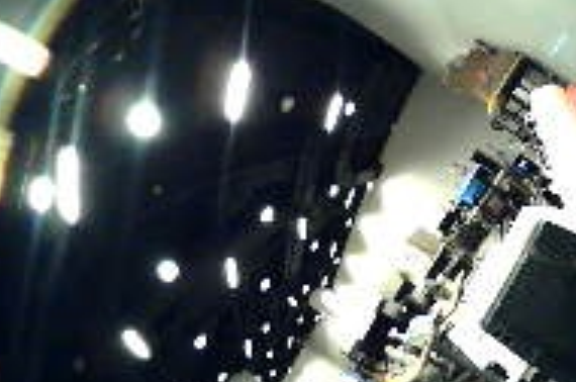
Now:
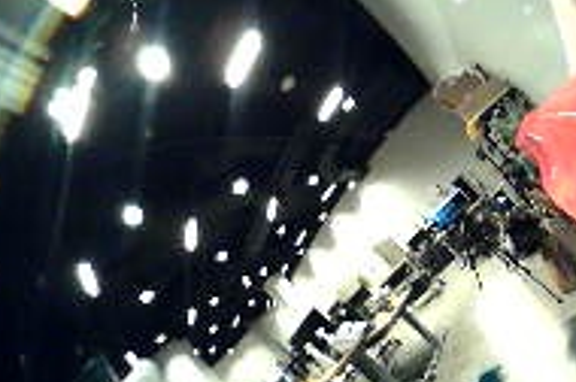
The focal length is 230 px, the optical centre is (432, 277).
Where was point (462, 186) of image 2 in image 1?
[482, 160]
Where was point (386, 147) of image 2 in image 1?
[392, 140]
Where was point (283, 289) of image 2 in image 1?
[327, 301]
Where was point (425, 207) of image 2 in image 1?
[449, 189]
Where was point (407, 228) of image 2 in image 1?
[435, 214]
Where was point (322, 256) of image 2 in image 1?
[357, 260]
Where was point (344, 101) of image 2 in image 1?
[345, 107]
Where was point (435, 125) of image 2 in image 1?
[437, 107]
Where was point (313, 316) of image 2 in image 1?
[381, 320]
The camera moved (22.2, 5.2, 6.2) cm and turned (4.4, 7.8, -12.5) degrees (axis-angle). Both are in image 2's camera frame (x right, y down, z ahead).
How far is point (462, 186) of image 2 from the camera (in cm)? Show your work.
Same point in image 1: (482, 160)
Lens distortion: too large to triangulate
Depth by eye ≈ 479.5 cm
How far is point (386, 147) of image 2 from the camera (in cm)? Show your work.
Same point in image 1: (392, 140)
Lens distortion: too large to triangulate
Depth by eye ≈ 545.0 cm
